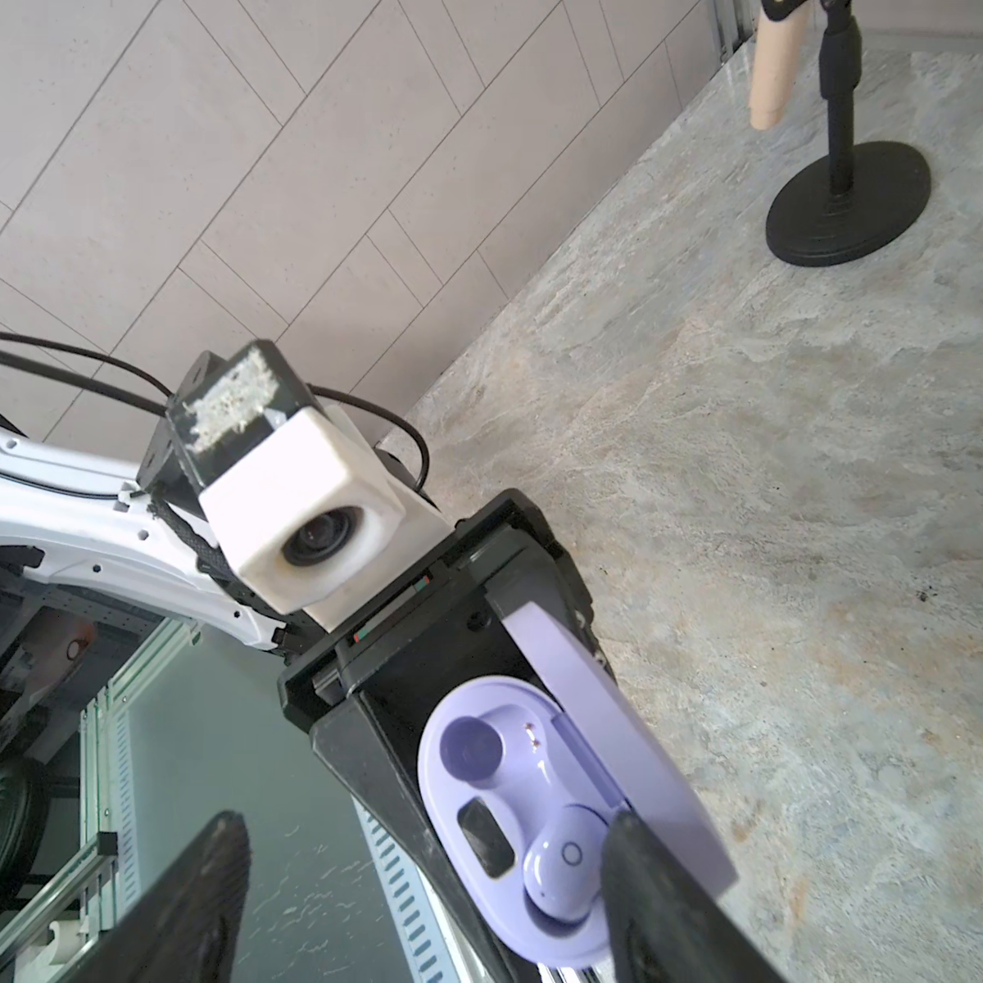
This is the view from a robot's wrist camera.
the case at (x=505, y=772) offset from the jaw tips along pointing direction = 32 millimetres
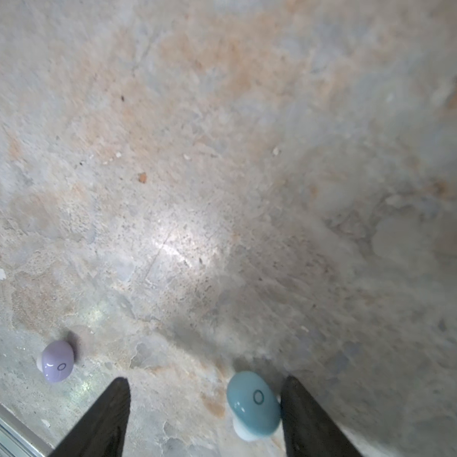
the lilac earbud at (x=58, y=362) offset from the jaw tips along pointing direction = 33 millimetres
